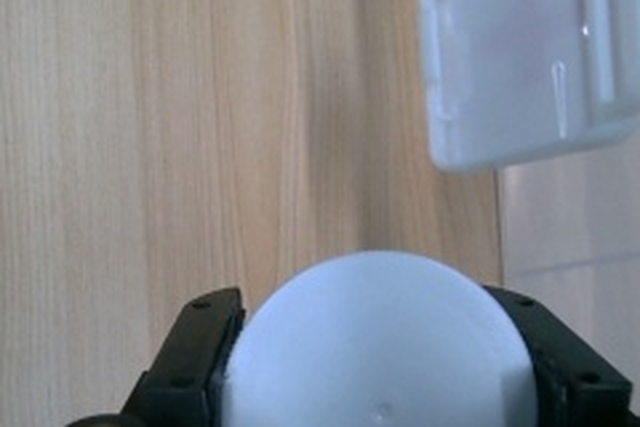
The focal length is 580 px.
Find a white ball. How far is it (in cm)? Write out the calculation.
Pixel: (382, 390)
Edge pixels: (225, 409), (534, 409)
Span in the image = 534 - 225 = 309 px
Real span ≈ 4.2 cm
Depth = focal length · real span / span in the image = 580 · 4.2 / 309 = 7.9 cm
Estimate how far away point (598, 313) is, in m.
0.21
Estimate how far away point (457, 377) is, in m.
0.08
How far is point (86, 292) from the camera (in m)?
0.20
